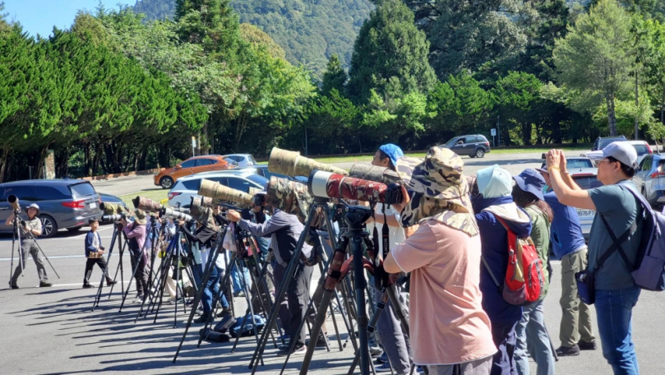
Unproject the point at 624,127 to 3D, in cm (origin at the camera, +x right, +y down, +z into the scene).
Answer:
(2009, -416, 4938)

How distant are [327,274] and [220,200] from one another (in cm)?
332

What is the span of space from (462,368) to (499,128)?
57091mm

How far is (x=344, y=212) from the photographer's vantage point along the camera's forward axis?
5.15 m

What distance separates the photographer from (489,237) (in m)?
4.92

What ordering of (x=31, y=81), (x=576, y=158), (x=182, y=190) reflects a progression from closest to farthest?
1. (x=576, y=158)
2. (x=182, y=190)
3. (x=31, y=81)

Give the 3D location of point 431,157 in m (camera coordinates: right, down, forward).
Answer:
(0.51, -0.15, 3.69)

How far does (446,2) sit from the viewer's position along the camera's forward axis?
67312mm

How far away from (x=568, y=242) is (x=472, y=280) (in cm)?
353

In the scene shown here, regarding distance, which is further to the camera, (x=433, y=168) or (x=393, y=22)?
(x=393, y=22)

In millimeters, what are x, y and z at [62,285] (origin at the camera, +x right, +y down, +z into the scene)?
(-5125, 1862, 13594)

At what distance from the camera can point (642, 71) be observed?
131 feet

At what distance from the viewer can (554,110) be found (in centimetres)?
5722

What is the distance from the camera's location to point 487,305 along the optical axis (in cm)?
493

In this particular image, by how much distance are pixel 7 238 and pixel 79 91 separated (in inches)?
593

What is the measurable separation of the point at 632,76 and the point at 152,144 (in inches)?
1230

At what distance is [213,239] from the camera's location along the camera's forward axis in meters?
8.97

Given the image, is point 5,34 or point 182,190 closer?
point 182,190

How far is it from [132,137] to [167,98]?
335 cm

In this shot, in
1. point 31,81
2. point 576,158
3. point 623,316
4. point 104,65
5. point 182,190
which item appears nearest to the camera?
point 623,316

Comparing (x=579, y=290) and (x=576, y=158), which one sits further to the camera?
(x=576, y=158)

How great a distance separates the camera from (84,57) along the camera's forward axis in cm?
3806

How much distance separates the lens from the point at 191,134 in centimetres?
4969
